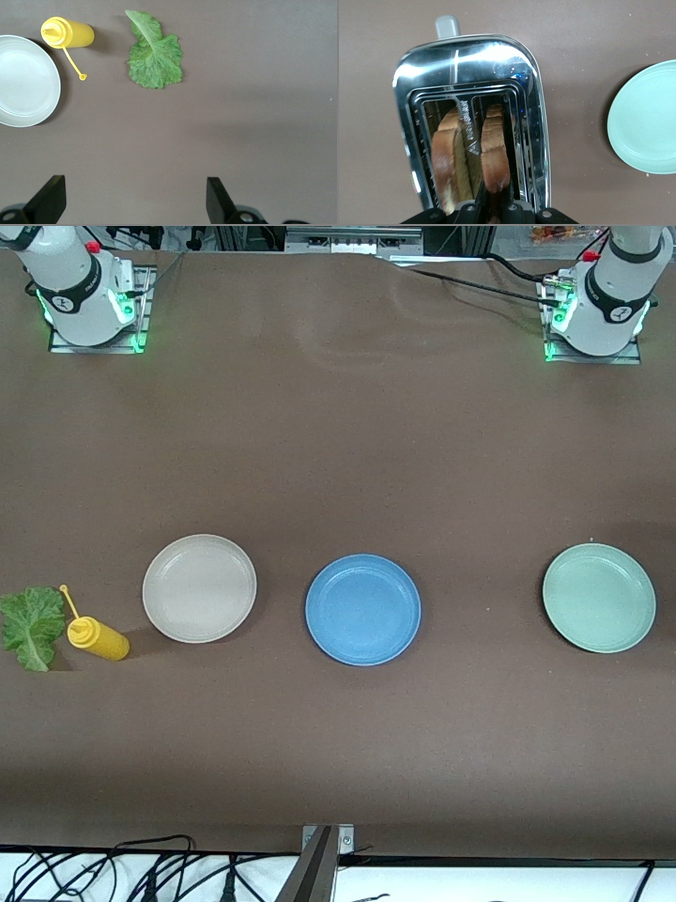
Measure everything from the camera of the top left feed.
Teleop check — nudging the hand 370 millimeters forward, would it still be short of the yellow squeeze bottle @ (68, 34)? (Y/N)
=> N
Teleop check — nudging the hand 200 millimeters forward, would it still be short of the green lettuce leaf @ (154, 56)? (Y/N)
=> Y
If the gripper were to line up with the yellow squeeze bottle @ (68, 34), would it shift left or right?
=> From what I can see, left.
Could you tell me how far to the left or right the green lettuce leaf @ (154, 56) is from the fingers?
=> It comes to 1.5 centimeters right.
